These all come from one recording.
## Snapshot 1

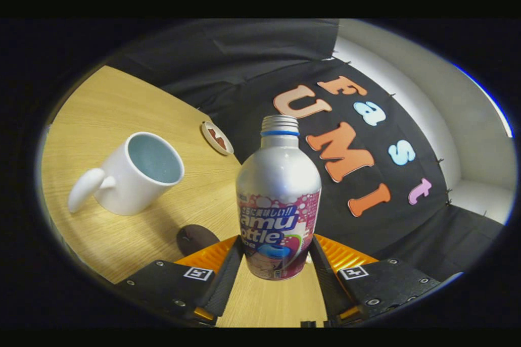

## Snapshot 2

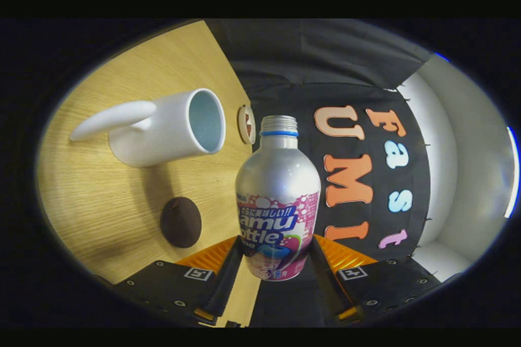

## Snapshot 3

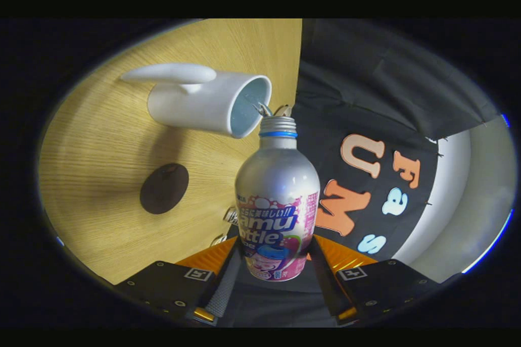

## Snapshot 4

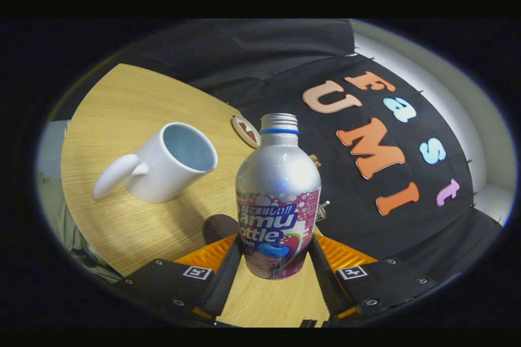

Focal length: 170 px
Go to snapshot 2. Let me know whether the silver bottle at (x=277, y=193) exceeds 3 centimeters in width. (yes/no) Yes.
